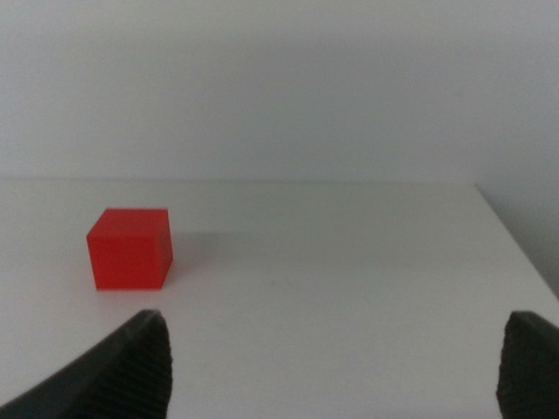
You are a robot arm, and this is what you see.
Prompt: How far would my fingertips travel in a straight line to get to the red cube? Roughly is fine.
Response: 13 inches

